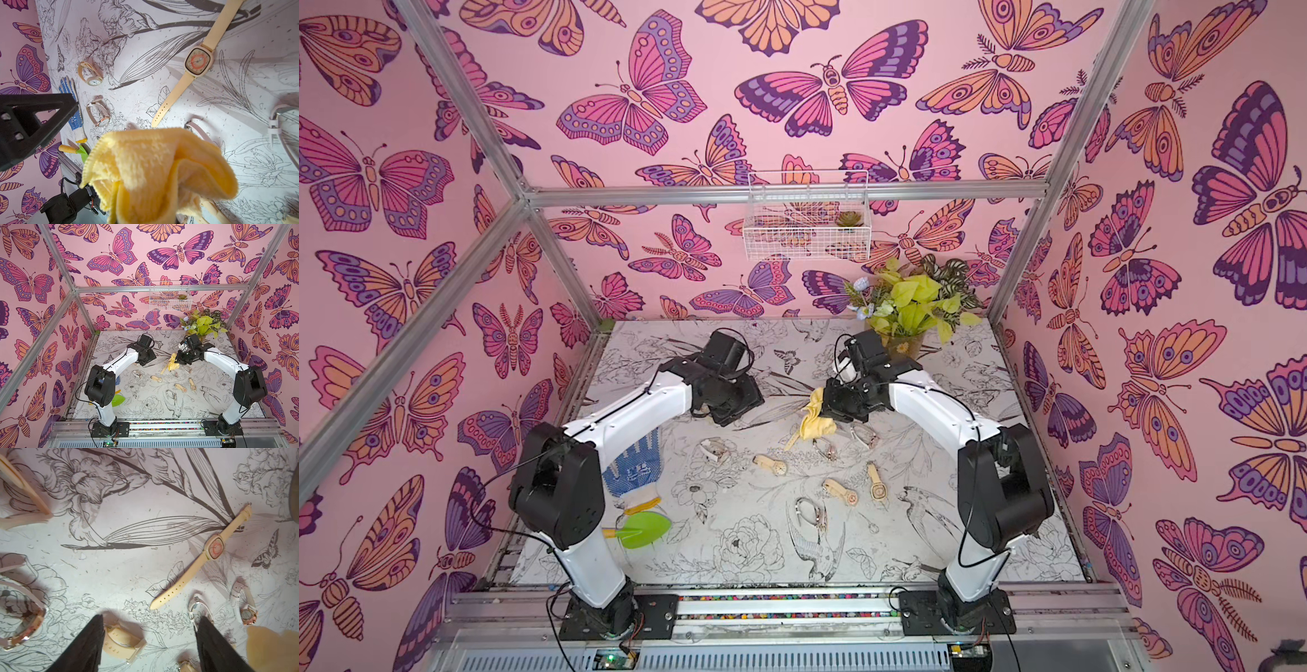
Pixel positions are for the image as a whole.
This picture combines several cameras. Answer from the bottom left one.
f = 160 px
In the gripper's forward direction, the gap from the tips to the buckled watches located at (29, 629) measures 3 cm.
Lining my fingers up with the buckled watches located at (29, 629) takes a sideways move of 11 cm left.
